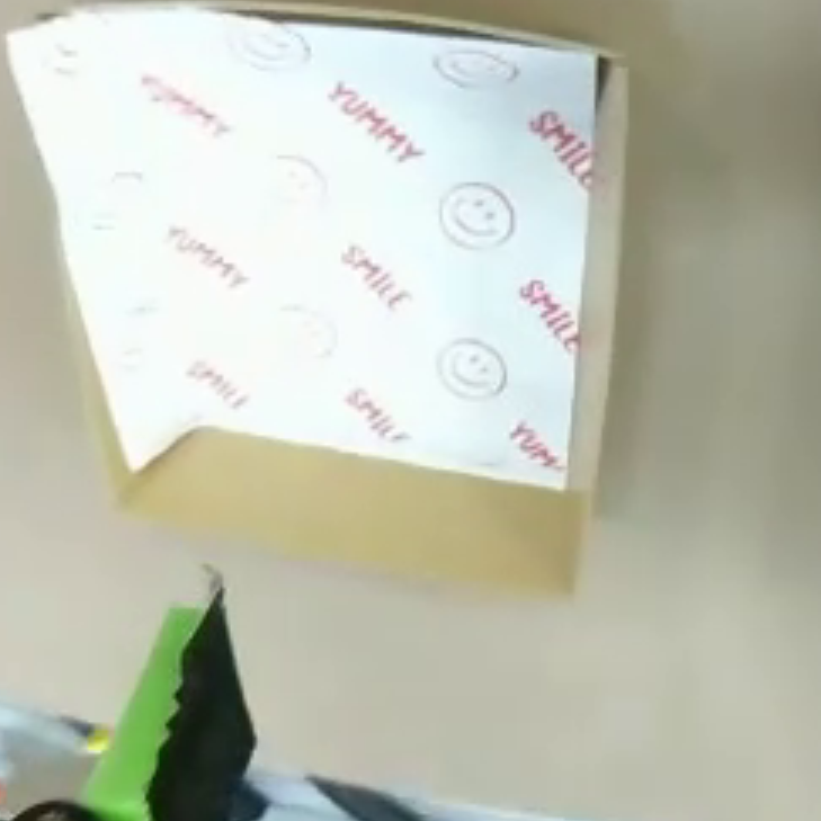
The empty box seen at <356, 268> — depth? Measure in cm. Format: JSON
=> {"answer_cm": 29.7}
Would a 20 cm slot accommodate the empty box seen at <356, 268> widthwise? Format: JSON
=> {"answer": true}
